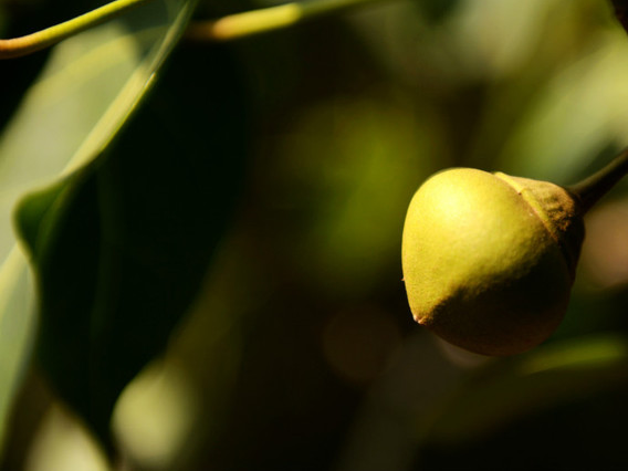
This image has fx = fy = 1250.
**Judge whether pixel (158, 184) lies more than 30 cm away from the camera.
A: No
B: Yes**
A

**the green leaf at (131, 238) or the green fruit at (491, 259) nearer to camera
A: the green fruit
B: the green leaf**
A

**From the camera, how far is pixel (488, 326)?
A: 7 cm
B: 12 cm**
B

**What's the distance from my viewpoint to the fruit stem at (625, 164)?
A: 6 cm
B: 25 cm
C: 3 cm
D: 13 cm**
D

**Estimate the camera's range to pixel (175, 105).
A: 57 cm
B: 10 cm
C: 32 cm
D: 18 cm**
D

